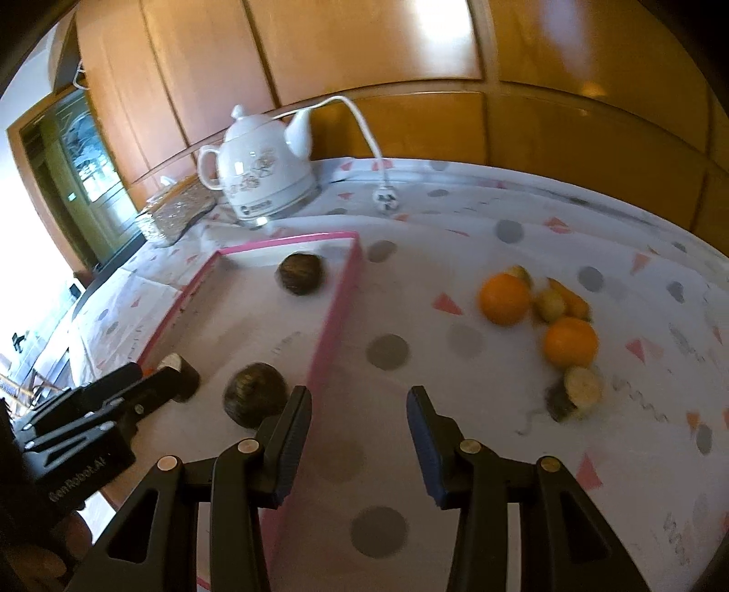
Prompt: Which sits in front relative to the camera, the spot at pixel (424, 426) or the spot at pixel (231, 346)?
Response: The spot at pixel (424, 426).

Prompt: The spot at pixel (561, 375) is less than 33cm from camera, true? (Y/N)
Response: Y.

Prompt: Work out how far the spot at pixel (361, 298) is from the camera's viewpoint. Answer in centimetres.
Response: 23.7cm.

